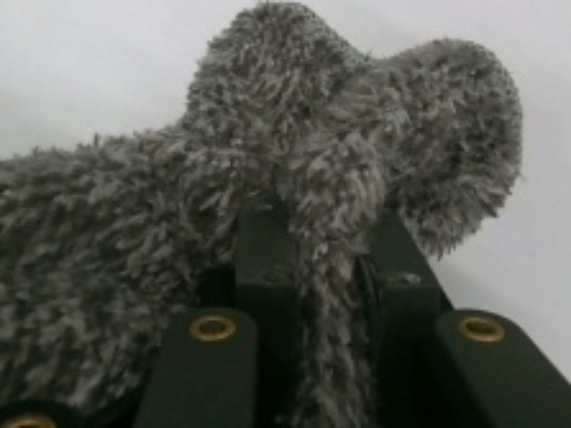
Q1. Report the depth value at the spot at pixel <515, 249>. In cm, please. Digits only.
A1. 19.3

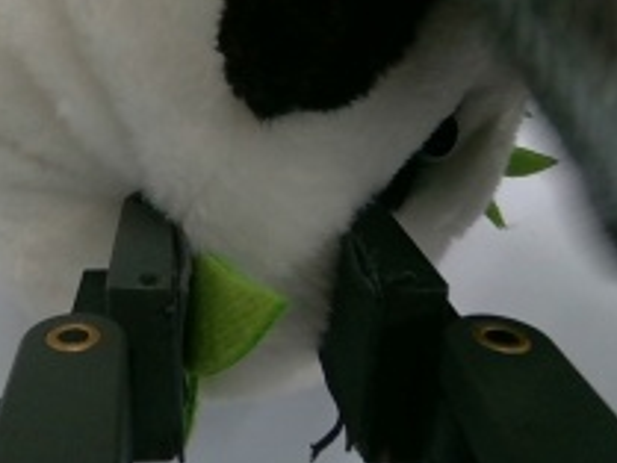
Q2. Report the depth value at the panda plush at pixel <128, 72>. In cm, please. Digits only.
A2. 9.1

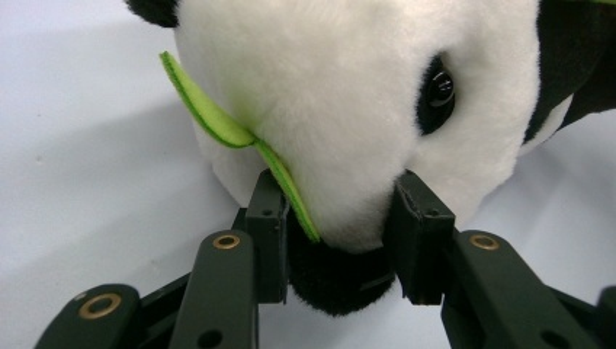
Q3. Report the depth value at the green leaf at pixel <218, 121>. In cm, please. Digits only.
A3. 8.3

